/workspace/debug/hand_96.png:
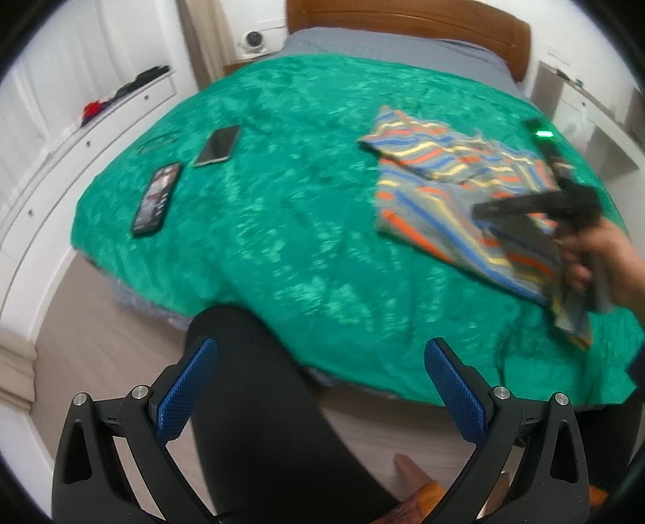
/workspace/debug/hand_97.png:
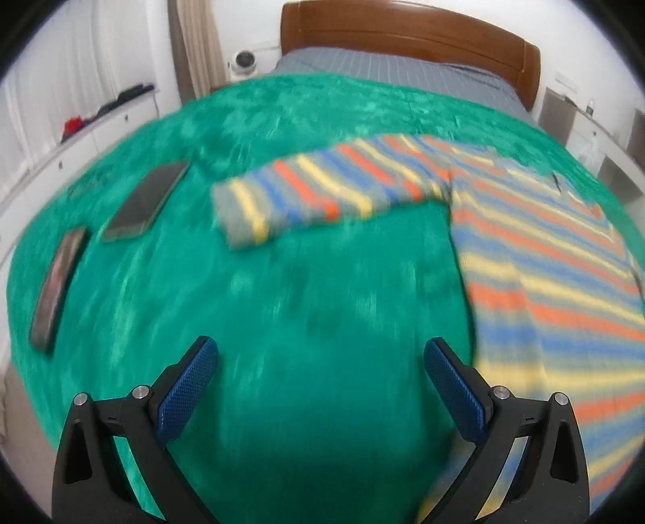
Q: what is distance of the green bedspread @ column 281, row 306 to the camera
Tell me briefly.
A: Close to 0.142 m.
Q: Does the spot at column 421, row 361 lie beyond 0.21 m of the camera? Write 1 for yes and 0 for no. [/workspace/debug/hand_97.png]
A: 0
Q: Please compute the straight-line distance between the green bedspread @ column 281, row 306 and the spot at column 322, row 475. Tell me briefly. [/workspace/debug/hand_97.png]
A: approx 0.096 m
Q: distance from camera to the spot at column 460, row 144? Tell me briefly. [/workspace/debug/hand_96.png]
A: About 0.375 m from the camera.
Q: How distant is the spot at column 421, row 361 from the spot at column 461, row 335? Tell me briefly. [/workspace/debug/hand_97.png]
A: About 0.032 m, straight-line.
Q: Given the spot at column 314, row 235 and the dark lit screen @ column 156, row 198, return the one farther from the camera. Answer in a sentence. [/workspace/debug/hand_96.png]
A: The dark lit screen @ column 156, row 198 is the farther one.
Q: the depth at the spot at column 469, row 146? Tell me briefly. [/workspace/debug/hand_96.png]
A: Maybe 0.371 m.
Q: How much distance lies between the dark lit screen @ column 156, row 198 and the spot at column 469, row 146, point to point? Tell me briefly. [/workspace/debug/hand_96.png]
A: Just about 0.579 m.
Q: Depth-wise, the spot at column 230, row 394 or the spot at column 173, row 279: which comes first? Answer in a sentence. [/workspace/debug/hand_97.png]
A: The spot at column 230, row 394 is closest.
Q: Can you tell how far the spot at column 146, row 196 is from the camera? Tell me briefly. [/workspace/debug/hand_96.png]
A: Maybe 0.356 m.
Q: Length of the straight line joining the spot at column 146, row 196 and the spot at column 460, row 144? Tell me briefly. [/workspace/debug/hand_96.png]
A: Roughly 0.591 m in a straight line.
